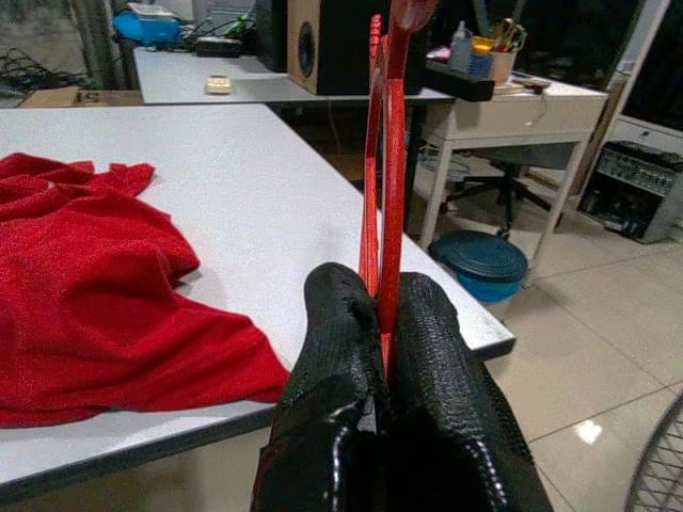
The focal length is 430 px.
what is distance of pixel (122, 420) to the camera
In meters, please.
0.231
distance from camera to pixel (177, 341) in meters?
0.241
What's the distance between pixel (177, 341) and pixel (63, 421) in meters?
0.067
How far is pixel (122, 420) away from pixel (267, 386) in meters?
0.078
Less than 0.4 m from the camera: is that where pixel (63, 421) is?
Yep
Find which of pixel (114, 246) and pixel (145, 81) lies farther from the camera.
pixel (145, 81)
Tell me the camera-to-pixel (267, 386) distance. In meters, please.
0.247
